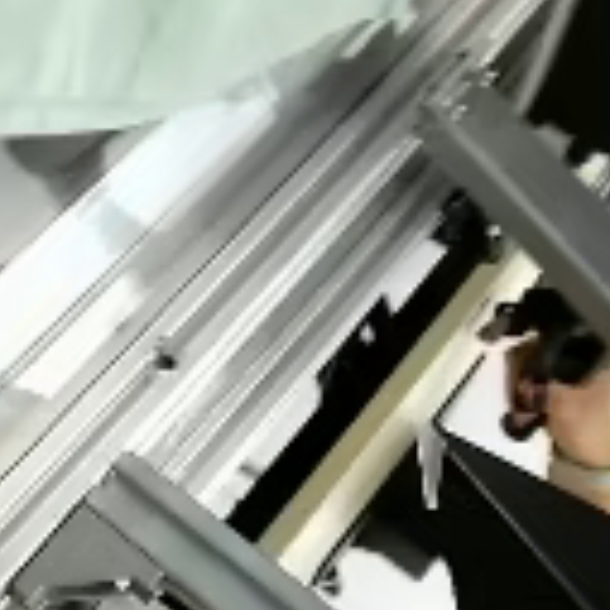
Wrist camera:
Between the point at (256, 213) and the point at (410, 261), the object deeper in the scene is the point at (410, 261).
Looking at the point at (314, 477) and the point at (497, 79), the camera sits closer to the point at (497, 79).
In this image, the depth of the point at (482, 261) is roughly 0.729 metres.
The distance from the point at (276, 338) to the point at (482, 261) is 0.287 metres.
Depth comparison of the point at (31, 348) and the point at (276, 338): the farther is the point at (276, 338).
The estimated distance from the point at (256, 213) to the point at (314, 477) is 0.302 metres.
Taking depth into account, the point at (410, 261) and the point at (31, 348) are 0.345 metres apart.
